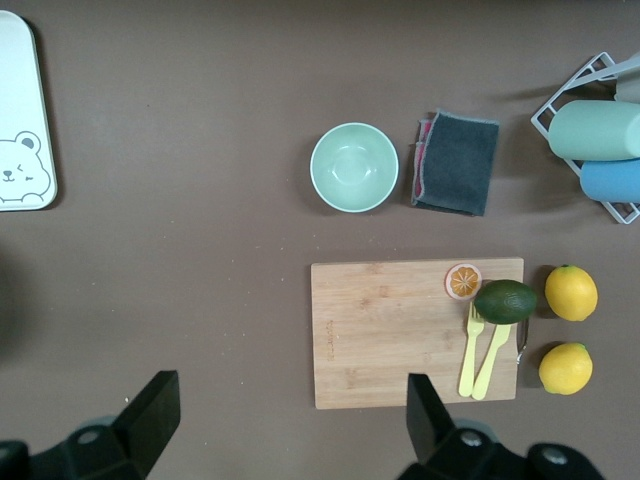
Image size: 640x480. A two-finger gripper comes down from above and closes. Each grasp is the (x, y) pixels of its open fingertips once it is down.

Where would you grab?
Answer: [[554, 317], [584, 267]]

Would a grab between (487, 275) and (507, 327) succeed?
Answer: Yes

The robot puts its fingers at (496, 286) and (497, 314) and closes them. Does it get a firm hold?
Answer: No

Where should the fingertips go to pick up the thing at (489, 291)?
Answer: [[488, 327], [521, 277]]

